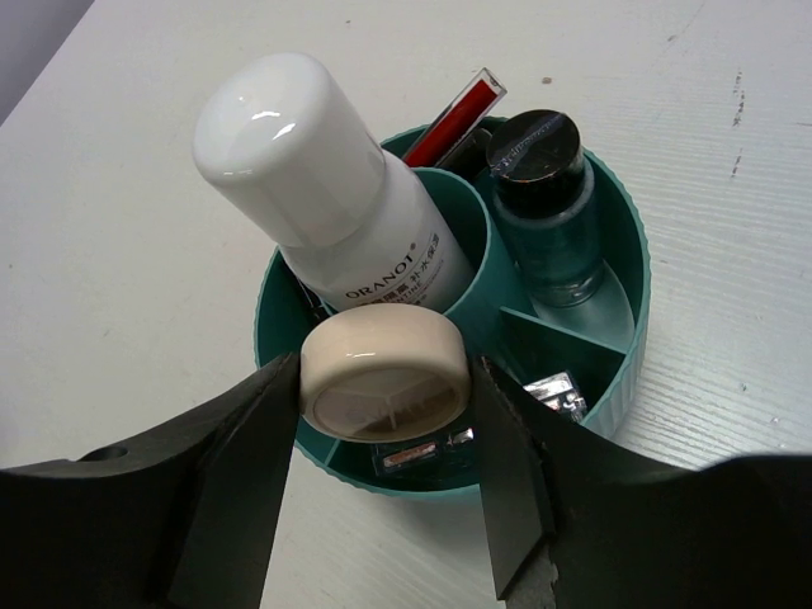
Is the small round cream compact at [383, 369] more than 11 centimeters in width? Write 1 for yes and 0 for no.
0
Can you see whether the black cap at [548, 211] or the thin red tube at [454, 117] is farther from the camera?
The farther one is the thin red tube.
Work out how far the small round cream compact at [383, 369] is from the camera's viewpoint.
About 5.0 inches.
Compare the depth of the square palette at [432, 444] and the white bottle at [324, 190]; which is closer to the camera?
I'd say the white bottle.
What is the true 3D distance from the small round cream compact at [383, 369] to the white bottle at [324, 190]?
About 1.9 inches apart.
